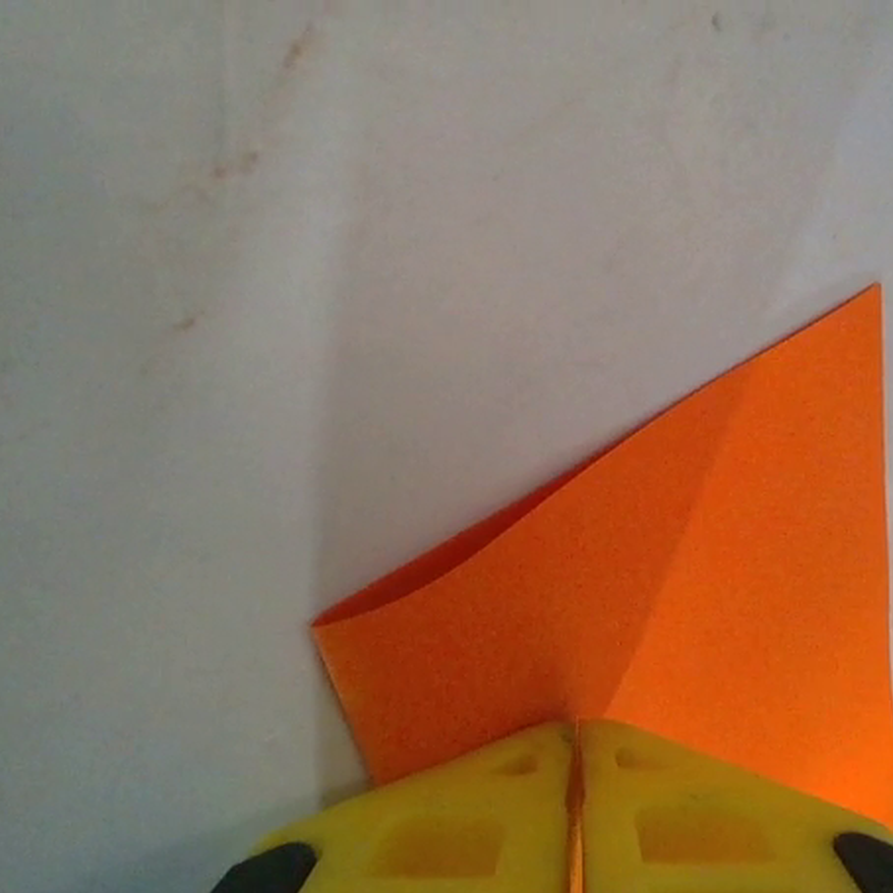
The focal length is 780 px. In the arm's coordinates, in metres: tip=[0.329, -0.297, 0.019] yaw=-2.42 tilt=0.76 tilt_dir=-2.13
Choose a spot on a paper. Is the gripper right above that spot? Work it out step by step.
Paper: at (736, 532)
Where the gripper would land: (561, 751)
Gap right in the image ≈ 0.032 m
Gap up in the image ≈ 0.021 m
Image right, in the arm's axes = (cos(yaw), sin(yaw)) = (cos(-2.42), sin(-2.42)) = (-0.751, -0.661)
Image up, in the arm's axes = (-sin(yaw), cos(yaw)) = (0.661, -0.751)
Move = gap right × image right + gap up × image up = 0.032 × (-0.751, -0.661) + 0.021 × (0.661, -0.751) = (-0.010, -0.037) m
New position = tip + move = (0.329, -0.297) + (-0.010, -0.037) = (0.319, -0.334) m
Length of the move = √((-0.010)² + (-0.037)²) = 0.038 m
Lined up (within 0.02 m)? 0.038 ≥ 0.02, so no
